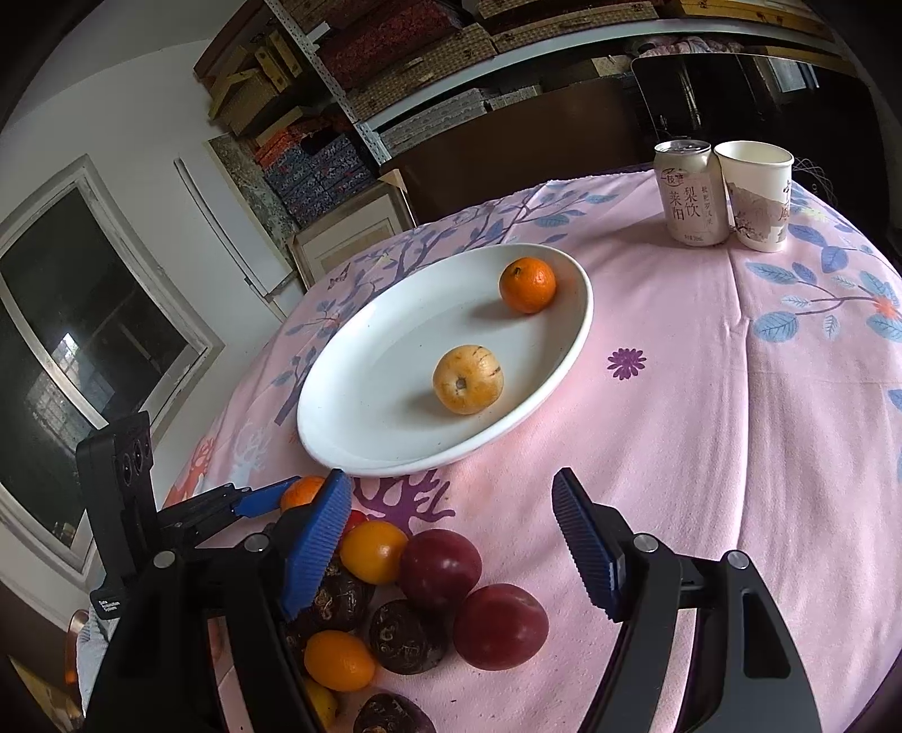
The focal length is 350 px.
To grasp the yellowish fruit at (468, 378), what opening width is needed in inches? Answer in JSON. -> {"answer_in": 1.7}
The can — depth in inches? Answer in JSON. -> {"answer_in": 7.4}
the depth at the yellowish fruit at (468, 378) in inches? Answer in JSON. -> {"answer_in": 8.5}
